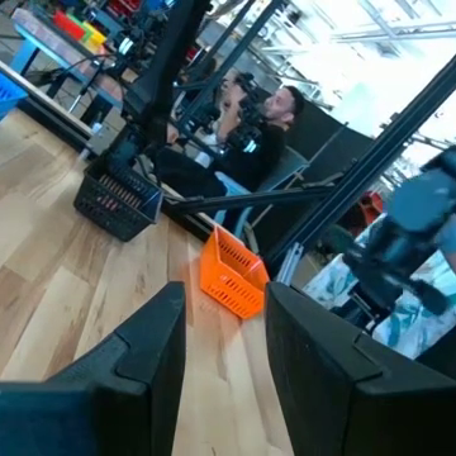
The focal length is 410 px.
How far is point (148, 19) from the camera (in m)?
1.691
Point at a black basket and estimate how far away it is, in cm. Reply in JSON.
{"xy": [118, 200], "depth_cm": 52.7}
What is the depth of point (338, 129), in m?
2.130
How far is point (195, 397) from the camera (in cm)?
40.0
